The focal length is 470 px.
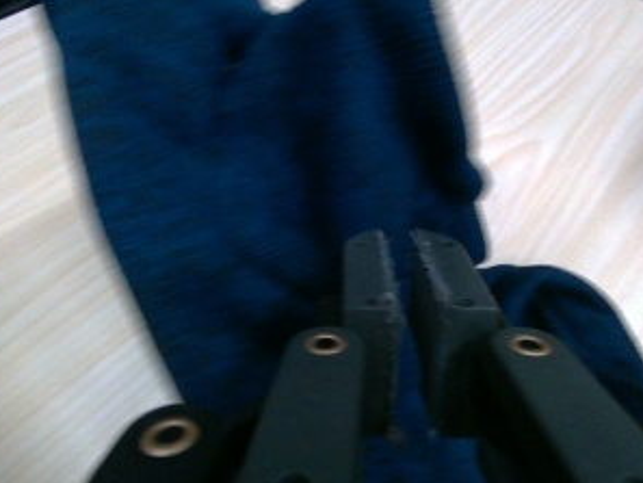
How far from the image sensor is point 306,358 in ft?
0.22

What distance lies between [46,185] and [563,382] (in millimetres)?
296

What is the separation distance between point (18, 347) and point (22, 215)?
0.260 feet

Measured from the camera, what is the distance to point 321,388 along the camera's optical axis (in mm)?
61

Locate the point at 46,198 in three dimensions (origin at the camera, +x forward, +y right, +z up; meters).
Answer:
(0.276, -0.155, 0.025)

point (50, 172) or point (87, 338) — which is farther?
point (50, 172)

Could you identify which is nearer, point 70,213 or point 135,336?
point 135,336

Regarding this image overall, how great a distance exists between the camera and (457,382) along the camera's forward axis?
0.08m

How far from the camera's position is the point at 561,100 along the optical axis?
31.1 centimetres

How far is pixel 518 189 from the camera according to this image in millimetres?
272

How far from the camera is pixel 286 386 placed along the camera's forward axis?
6.1 centimetres

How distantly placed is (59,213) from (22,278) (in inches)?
1.61

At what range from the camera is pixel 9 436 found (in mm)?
208

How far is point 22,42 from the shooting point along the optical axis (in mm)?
352

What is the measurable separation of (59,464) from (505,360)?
0.676 feet

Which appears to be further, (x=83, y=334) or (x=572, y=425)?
(x=83, y=334)

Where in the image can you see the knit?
(256,185)

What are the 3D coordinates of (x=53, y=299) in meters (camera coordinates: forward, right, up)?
(0.242, -0.132, -0.029)
